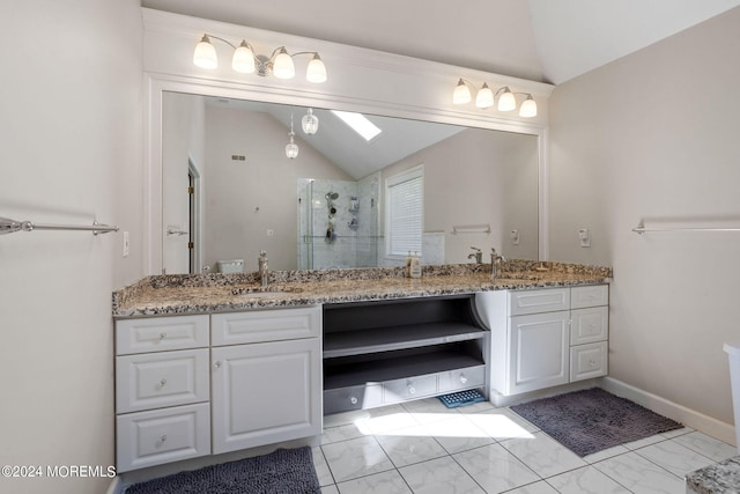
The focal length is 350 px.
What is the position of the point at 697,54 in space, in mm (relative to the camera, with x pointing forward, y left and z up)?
(1990, -1854, 1086)

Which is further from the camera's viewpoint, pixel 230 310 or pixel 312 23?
pixel 312 23

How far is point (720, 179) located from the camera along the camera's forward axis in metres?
1.89

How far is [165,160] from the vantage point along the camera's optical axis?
198 centimetres

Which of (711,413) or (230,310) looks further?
(711,413)

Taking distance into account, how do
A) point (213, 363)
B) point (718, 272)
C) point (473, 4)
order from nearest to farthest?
1. point (213, 363)
2. point (718, 272)
3. point (473, 4)

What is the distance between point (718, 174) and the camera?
1.90 meters

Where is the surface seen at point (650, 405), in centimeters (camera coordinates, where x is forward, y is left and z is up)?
(224, -179, -101)

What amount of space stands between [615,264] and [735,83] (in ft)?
3.82

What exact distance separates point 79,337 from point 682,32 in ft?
10.8

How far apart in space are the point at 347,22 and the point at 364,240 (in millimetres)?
1391

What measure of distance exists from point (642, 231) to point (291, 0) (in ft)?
8.48

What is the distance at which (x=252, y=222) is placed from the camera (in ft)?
7.26

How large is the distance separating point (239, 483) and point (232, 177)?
5.32 ft

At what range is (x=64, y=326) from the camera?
1.00 meters

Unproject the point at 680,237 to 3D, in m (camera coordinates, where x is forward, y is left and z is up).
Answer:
(2.06, -1.82, 0.05)

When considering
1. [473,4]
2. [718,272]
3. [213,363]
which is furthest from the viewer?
[473,4]

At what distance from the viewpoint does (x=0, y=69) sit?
2.40ft

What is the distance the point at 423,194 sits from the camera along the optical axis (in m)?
2.66

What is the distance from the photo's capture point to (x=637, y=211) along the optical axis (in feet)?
7.51

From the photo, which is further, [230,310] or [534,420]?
[534,420]

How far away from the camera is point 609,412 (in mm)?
2199

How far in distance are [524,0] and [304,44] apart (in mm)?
1559
